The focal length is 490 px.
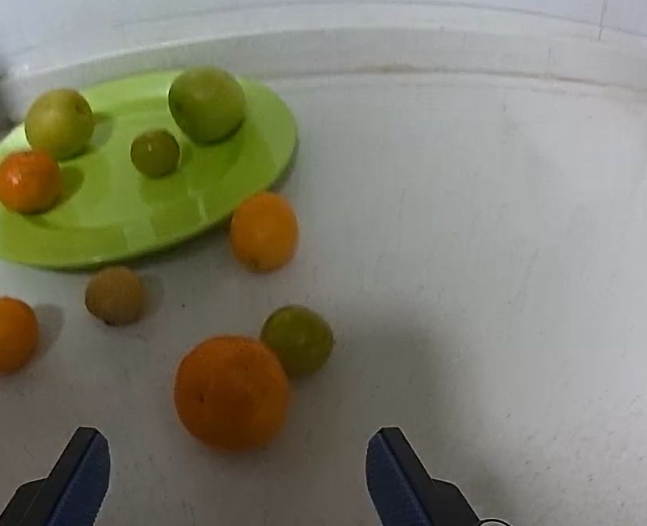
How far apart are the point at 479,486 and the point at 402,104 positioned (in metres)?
0.289

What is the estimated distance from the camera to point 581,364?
201 millimetres

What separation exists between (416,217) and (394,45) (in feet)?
0.672

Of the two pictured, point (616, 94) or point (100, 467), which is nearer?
point (100, 467)

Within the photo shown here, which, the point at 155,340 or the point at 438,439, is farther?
the point at 155,340

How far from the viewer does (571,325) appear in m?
0.216

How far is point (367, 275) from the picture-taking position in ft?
0.771

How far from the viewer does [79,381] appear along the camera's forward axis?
0.610ft

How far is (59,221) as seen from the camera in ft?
0.831

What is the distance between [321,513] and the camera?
15.4cm

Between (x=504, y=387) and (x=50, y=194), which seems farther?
(x=50, y=194)

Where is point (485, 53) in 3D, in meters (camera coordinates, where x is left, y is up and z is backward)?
(-0.156, 0.194, -0.407)

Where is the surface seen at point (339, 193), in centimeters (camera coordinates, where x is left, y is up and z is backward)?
(-1.0, 4.0, -28.1)

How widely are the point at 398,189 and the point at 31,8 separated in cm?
32.4

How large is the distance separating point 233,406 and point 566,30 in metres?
0.472

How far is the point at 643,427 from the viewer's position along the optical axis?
17.7cm

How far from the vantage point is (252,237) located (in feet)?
0.716

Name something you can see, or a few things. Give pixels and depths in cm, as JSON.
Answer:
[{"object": "green plate", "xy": [253, 171], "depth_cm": 26.5}, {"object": "large orange", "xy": [232, 394], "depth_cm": 14.9}, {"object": "small green fruit", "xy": [296, 340], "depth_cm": 17.9}]
